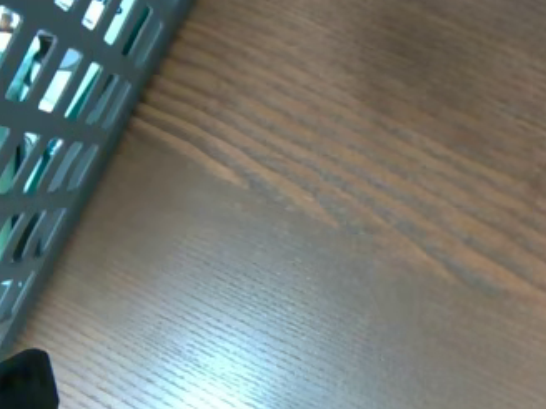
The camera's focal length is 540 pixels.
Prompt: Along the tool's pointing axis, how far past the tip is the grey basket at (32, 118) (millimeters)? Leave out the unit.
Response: 134

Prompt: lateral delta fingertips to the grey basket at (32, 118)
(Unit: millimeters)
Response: left: 116

